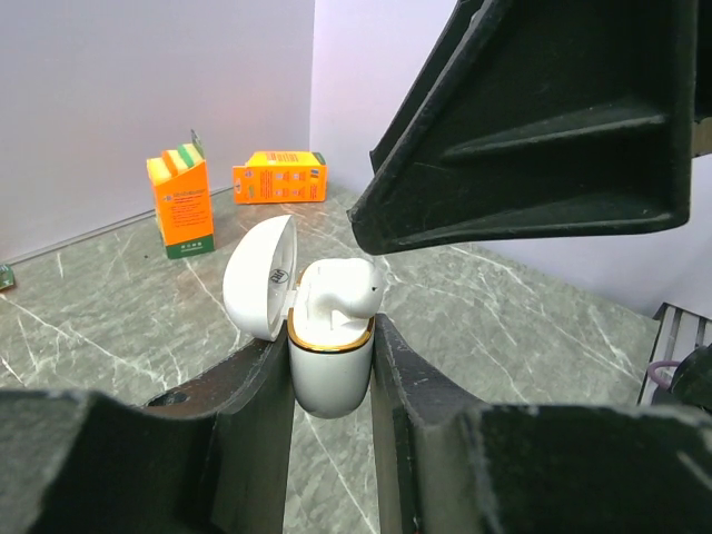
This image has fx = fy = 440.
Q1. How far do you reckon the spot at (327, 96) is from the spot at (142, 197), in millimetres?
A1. 397

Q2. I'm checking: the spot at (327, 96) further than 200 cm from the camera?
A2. no

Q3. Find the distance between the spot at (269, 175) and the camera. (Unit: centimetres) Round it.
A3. 75

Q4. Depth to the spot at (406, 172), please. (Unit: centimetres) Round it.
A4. 11

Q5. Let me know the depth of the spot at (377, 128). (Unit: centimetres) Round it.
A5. 82

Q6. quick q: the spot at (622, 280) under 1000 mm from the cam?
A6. yes

